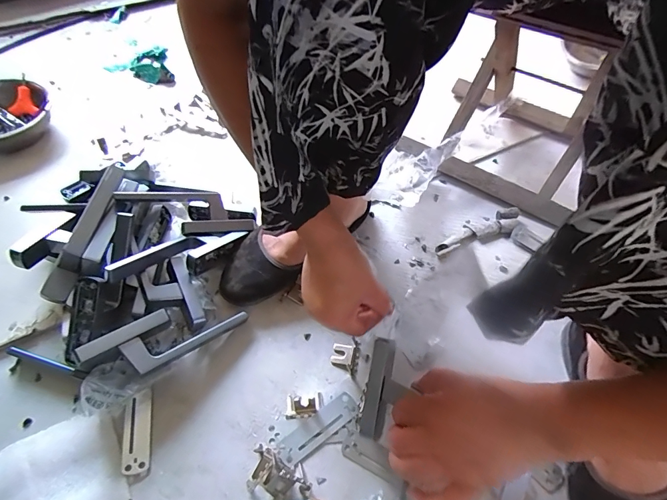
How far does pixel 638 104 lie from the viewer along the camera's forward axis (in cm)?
19.7

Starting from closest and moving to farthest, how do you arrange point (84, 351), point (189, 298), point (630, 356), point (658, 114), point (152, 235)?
point (658, 114)
point (630, 356)
point (84, 351)
point (189, 298)
point (152, 235)

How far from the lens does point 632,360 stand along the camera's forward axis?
27.8cm

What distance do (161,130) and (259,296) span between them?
0.43 m

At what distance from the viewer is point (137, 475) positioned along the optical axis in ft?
1.24

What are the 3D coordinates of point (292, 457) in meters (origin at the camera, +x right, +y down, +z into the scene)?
(-0.043, 0.215, 0.393)

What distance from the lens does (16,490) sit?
35.7 cm

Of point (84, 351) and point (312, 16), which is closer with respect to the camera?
point (312, 16)

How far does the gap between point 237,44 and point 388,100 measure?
14.4 cm

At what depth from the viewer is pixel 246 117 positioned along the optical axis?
0.35 m

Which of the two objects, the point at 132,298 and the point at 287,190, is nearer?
the point at 287,190

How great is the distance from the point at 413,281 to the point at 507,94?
0.40 meters

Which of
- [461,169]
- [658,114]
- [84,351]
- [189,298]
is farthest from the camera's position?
[461,169]

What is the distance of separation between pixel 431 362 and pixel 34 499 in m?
0.43

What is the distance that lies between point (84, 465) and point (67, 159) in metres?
0.58

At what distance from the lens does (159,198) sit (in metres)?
0.52

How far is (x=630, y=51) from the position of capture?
184 mm

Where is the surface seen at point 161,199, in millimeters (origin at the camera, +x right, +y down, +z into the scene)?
(-244, -72, 525)

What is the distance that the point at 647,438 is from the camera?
248mm

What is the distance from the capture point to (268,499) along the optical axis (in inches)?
14.70

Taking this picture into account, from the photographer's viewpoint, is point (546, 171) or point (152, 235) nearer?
point (152, 235)

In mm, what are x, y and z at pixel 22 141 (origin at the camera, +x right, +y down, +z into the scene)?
(-562, -195, 658)

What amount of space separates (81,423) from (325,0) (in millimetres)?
464
